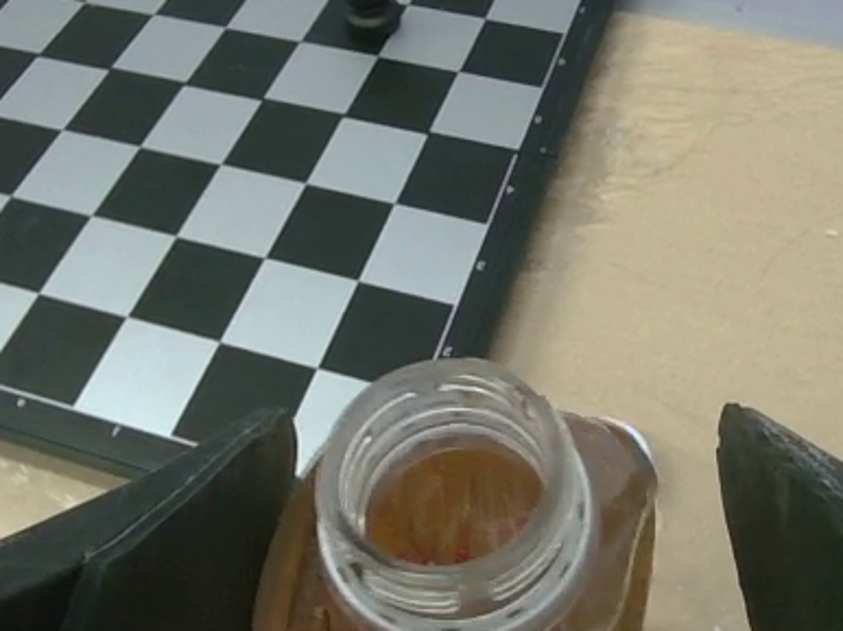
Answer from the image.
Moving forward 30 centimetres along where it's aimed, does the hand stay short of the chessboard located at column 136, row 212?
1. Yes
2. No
2

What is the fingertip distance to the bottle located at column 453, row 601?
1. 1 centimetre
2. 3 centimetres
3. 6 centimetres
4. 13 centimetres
3

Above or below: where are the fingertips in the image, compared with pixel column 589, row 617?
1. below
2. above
2

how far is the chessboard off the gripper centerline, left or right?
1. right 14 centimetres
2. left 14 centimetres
2

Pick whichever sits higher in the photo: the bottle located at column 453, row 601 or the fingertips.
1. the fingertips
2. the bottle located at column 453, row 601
1

